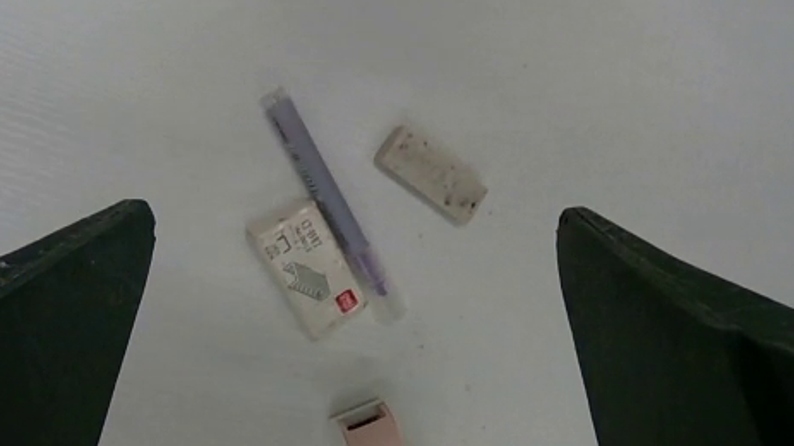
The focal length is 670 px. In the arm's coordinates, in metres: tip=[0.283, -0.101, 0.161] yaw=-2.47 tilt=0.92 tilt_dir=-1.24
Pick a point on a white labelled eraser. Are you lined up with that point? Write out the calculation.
White labelled eraser: pixel (422, 165)
Going straight down, the gripper lands at: (226, 167)
Gap right in the picture: about 0.085 m
Gap up in the picture: about 0.000 m
Picture right, in the arm's axes = (cos(yaw), sin(yaw)) = (cos(-2.47), sin(-2.47)) = (-0.783, -0.622)
Picture up, in the arm's axes = (-sin(yaw), cos(yaw)) = (0.622, -0.783)
Move = gap right * picture right + gap up * picture up = 0.085 * (-0.783, -0.622) + 0.000 * (0.622, -0.783) = (-0.067, -0.053) m
Goal = tip + move = (0.283, -0.101) + (-0.067, -0.053) = (0.216, -0.154) m
Distance to move = sqrt((-0.067)^2 + (-0.053)^2) = 0.085 m
Lined up (within 0.02 m)? 0.085 >= 0.02, so no
